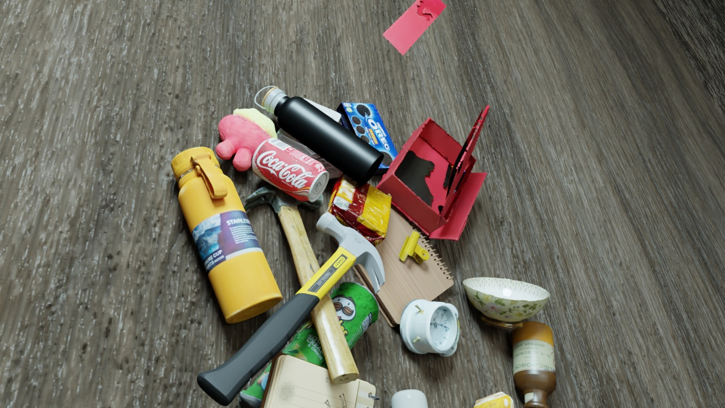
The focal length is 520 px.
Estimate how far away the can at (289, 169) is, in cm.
77.3
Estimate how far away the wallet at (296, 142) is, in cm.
90.4
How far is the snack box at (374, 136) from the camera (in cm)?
97.5
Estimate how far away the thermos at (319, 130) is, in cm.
83.8
